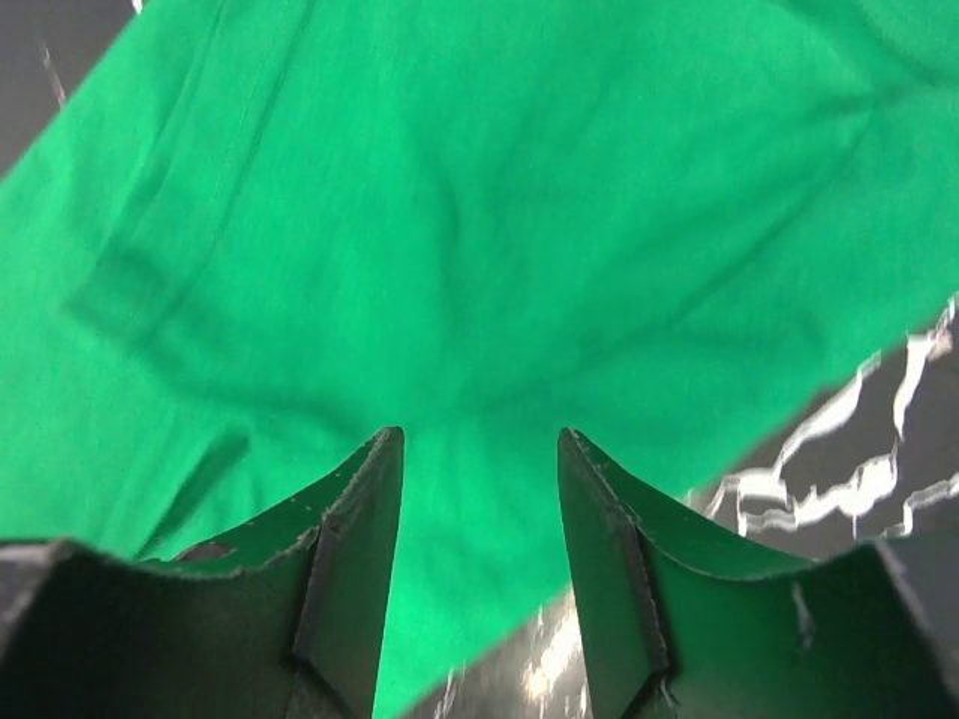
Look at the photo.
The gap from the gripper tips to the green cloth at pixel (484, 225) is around 3 in.
